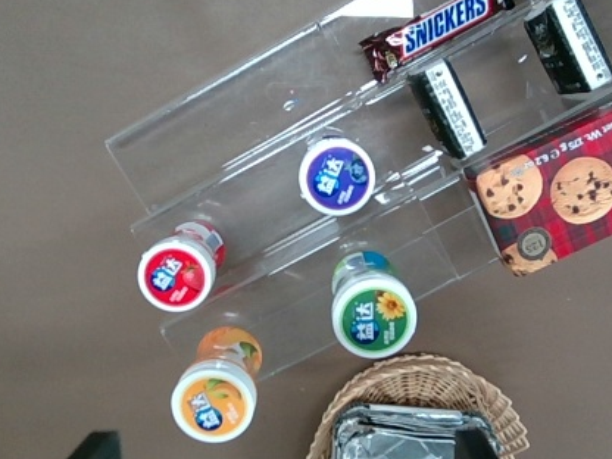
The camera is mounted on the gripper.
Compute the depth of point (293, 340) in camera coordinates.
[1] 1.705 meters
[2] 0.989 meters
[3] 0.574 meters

3

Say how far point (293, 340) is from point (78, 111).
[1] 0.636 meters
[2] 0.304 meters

2

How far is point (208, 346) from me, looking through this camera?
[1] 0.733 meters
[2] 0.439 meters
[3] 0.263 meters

2

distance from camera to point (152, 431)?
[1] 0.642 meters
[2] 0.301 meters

1

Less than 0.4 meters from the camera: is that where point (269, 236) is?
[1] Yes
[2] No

2

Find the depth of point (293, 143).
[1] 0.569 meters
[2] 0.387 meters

1

